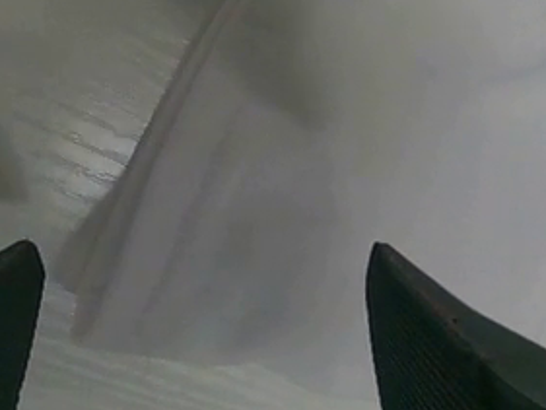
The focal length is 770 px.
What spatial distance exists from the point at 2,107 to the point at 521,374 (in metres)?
0.103

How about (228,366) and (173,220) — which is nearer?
(173,220)

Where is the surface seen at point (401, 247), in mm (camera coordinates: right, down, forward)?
(33, 11, 200)

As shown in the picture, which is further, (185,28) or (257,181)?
(257,181)

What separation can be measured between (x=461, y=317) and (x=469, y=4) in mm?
82

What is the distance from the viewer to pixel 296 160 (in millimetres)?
172

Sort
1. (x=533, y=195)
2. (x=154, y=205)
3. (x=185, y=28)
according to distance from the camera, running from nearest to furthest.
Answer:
1. (x=185, y=28)
2. (x=154, y=205)
3. (x=533, y=195)

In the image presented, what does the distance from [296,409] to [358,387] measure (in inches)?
0.77

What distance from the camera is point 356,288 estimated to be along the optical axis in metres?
0.203

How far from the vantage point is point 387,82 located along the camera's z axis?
0.550 feet

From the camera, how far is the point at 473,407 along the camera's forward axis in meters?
0.086

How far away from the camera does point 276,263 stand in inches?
7.43

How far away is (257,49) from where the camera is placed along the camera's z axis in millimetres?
152

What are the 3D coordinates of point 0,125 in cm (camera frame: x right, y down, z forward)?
(-5.2, -1.5, 14.4)

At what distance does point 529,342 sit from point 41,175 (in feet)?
0.326

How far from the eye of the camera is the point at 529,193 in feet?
0.669

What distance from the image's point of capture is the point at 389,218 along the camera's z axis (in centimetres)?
19.2

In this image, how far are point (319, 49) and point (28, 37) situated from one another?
0.192 ft

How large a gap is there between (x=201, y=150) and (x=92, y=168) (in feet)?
0.076

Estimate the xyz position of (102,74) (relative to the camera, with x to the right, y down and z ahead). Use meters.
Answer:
(-0.033, -0.025, 0.145)

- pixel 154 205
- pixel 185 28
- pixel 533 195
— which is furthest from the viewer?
pixel 533 195

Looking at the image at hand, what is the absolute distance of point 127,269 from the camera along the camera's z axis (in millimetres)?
174
